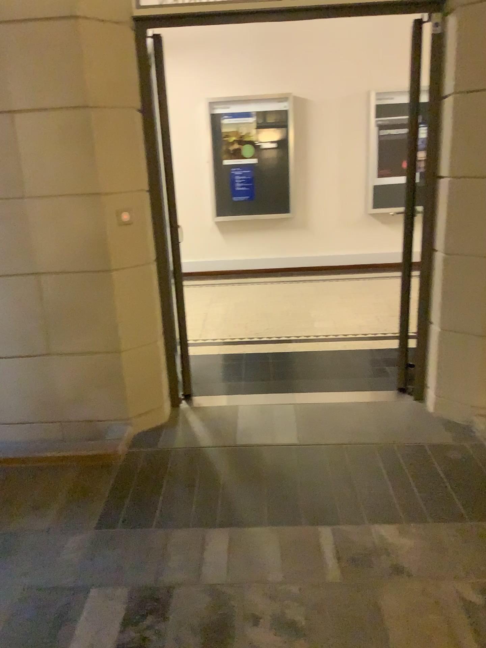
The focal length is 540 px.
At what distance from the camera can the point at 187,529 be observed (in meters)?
2.20

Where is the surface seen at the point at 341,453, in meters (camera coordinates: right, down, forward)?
(0.50, 0.69, 2.71)

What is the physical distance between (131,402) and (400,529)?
60.6 inches

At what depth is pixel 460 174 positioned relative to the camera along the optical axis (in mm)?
2725

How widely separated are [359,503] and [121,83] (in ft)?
7.36

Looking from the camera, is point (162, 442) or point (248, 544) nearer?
point (248, 544)

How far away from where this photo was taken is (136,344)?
116 inches

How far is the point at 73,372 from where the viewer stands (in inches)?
114

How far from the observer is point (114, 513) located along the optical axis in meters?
2.31

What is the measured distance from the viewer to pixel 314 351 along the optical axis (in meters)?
4.14

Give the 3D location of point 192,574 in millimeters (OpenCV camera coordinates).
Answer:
(-181, 941, 1958)

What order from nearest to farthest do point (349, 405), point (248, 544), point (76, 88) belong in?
point (248, 544) → point (76, 88) → point (349, 405)

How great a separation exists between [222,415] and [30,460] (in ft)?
3.50

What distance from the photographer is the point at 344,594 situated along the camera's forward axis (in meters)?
1.84

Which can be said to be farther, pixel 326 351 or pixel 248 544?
pixel 326 351

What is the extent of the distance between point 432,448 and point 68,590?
1806 mm

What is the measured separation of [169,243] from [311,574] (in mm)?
1909

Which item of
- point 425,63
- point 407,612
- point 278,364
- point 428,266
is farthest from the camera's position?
point 278,364

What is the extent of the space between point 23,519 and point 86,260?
124 centimetres

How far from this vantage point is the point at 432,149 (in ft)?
9.17

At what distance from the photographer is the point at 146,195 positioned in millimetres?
2812

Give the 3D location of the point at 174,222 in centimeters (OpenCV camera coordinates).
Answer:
(-39, -55, 313)

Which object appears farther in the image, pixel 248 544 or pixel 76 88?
pixel 76 88
